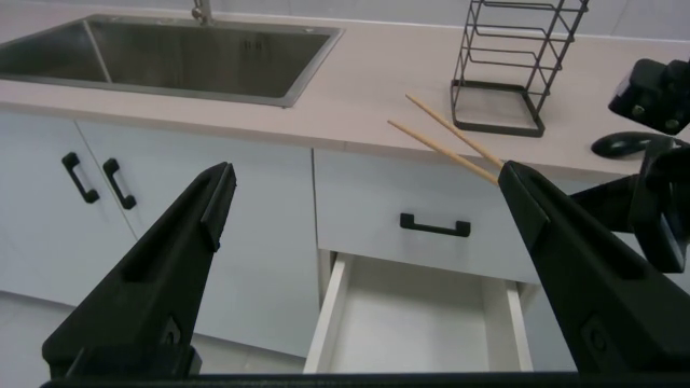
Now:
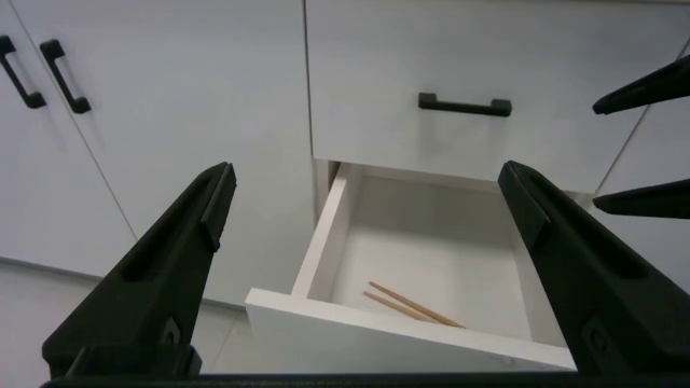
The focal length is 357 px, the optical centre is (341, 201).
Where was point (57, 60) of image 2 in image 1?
[115, 174]
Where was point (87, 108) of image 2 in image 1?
[134, 203]
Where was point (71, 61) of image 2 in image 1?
[124, 173]
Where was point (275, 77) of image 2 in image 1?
[289, 195]
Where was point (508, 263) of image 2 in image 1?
[478, 321]
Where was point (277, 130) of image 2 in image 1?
[289, 229]
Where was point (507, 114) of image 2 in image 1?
[467, 235]
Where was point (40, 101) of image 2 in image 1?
[95, 196]
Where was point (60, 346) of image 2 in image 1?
on the gripper
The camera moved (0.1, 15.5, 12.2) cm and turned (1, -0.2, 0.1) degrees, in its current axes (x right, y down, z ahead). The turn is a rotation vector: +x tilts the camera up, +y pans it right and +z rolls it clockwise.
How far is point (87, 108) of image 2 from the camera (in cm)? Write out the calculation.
Match in image 1: (134, 203)
Lens distortion: small
Corrected for the turn = (134, 203) rotated by (-1, 0.2, -0.1) degrees = (136, 210)
Parallax in y = 210 − 108 = 102 px
Pixels from centre = 210 − 201 = 9 px
Depth = (focal length × move down − pixels from centre × move ahead) ÷ parallax = (357 × 15.5 − 9 × 12.2) ÷ 102 = (5533.5 − 109.8) ÷ 102 = 5423.7 ÷ 102 = 53.2 cm
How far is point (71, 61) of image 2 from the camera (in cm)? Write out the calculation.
Match in image 1: (124, 173)
Lens distortion: small
Corrected for the turn = (124, 173) rotated by (-1, 0.2, -0.1) degrees = (126, 180)
Parallax in y = 180 − 61 = 119 px
Pixels from centre = 180 − 201 = -21 px
Depth = (focal length × move down − pixels from centre × move ahead) ÷ parallax = (357 × 15.5 − (-21) × 12.2) ÷ 119 = (5533.5 − (-256.2)) ÷ 119 = 5789.7 ÷ 119 = 48.7 cm
